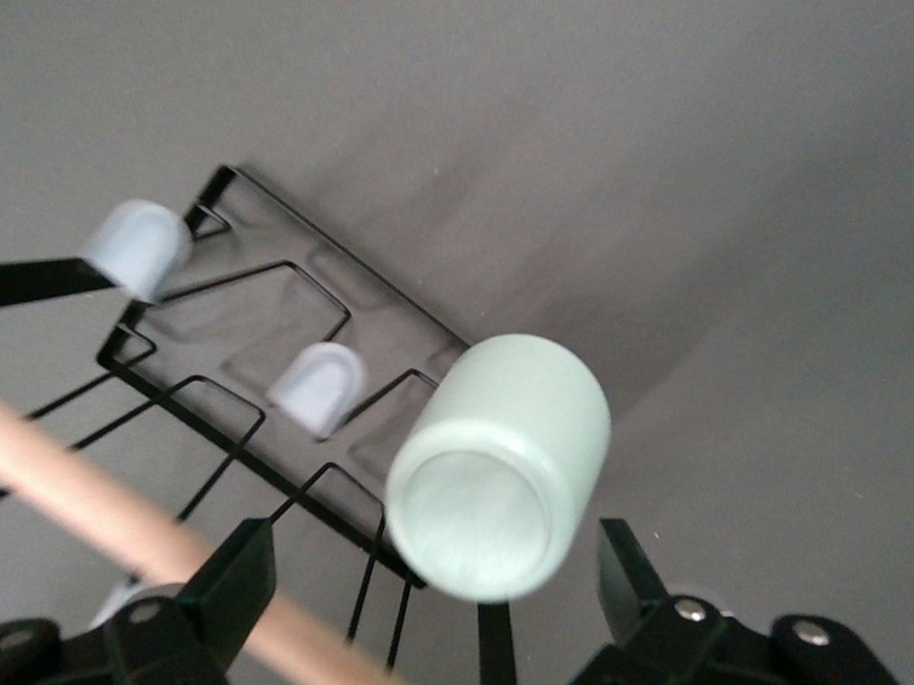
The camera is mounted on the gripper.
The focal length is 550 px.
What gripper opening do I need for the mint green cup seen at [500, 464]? 0.06 m.
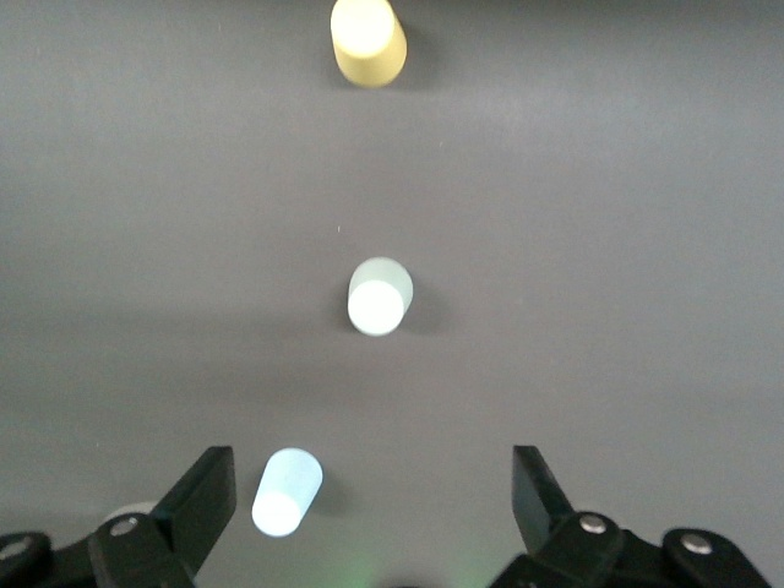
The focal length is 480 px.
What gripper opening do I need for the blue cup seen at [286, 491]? 0.07 m.
